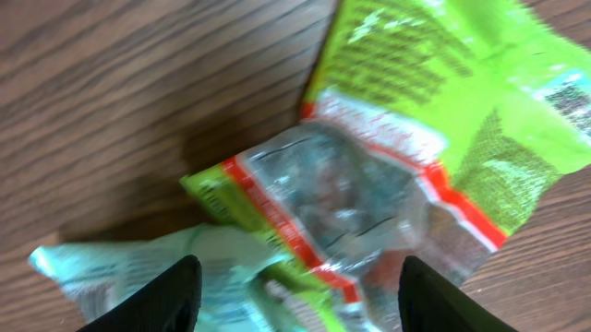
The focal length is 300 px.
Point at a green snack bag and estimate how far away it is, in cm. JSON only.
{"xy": [441, 133], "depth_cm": 10.9}
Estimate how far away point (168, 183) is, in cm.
14.4
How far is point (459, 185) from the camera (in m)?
0.12
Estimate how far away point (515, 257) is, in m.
0.18
